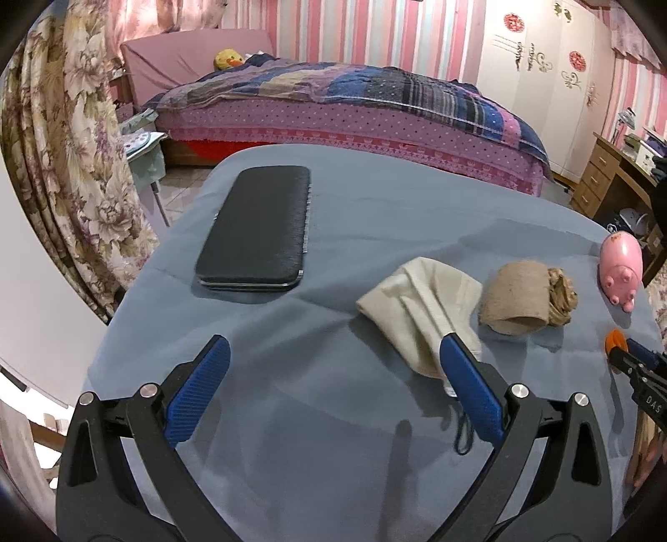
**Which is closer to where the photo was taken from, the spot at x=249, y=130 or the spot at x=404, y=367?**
spot at x=404, y=367

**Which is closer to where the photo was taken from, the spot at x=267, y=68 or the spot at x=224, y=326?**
spot at x=224, y=326

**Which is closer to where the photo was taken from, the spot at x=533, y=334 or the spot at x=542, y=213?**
spot at x=533, y=334

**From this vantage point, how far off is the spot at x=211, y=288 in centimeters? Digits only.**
17

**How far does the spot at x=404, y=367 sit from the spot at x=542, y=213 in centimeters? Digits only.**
31

